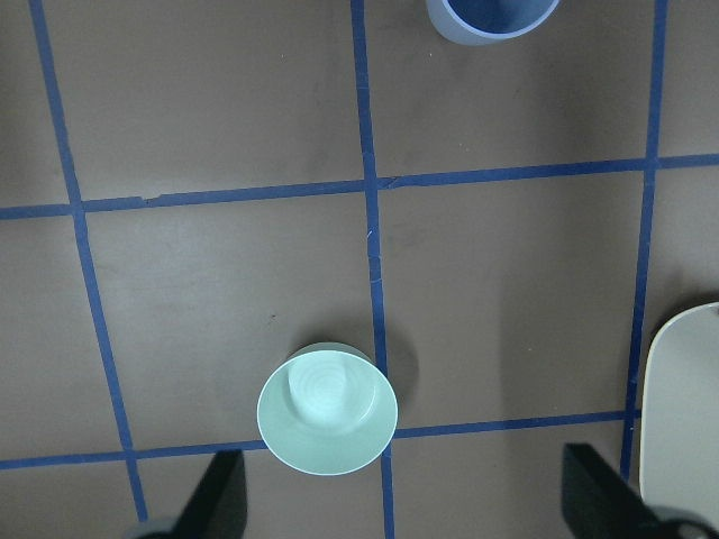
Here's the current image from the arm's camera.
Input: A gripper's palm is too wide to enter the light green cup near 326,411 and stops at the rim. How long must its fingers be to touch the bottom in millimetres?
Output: 42 mm
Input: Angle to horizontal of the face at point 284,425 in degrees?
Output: 67°
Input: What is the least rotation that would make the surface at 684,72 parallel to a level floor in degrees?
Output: 0°
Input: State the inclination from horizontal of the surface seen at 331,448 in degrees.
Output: 72°
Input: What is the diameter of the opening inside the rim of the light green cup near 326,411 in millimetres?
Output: 106 mm
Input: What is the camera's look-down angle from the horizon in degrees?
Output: 74°
